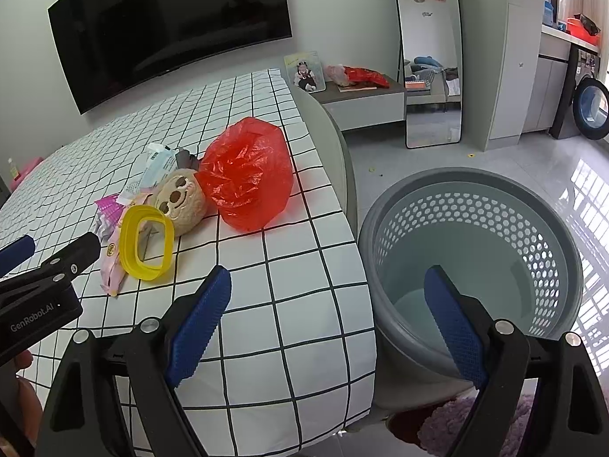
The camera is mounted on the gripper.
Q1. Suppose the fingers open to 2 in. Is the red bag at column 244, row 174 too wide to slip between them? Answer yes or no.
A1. yes

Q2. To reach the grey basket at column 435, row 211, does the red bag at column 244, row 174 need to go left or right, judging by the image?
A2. right

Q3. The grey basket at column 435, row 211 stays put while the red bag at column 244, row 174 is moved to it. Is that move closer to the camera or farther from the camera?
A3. farther

